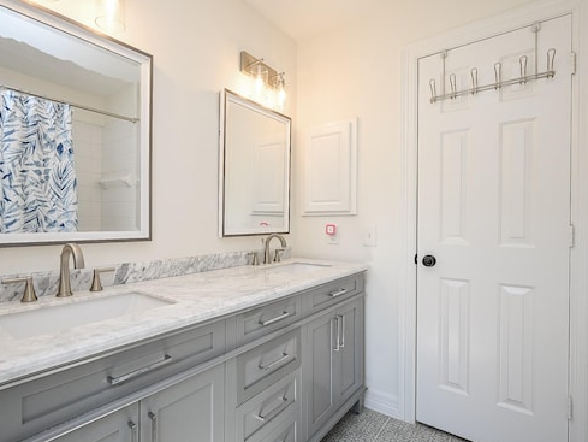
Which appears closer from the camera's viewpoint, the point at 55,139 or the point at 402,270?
the point at 55,139

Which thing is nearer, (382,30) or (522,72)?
(522,72)

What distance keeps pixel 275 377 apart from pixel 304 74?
2178 millimetres

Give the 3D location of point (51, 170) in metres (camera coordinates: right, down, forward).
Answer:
(-0.95, -0.19, 1.25)

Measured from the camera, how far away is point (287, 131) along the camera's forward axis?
8.28 feet

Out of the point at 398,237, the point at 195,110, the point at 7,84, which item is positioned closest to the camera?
the point at 7,84

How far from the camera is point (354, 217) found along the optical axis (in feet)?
7.72

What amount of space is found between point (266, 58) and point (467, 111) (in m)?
1.33

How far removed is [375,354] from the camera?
7.32ft

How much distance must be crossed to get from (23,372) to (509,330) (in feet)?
6.82

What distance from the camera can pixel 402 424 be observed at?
2053 mm

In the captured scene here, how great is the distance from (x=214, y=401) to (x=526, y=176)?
181cm

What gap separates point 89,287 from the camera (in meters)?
1.33

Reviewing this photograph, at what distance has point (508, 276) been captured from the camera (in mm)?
1831

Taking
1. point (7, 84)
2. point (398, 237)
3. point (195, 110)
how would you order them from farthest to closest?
1. point (398, 237)
2. point (195, 110)
3. point (7, 84)

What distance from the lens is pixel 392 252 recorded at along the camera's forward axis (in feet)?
7.19

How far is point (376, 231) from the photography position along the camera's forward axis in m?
2.26

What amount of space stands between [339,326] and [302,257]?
0.76m

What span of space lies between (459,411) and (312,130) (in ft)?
6.68

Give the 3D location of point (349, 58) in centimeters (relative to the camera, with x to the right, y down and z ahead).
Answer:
(38, -113, 242)

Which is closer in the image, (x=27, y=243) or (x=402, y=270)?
(x=27, y=243)

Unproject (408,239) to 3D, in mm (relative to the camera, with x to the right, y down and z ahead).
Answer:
(701, 118, 2122)

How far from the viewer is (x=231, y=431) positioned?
117cm
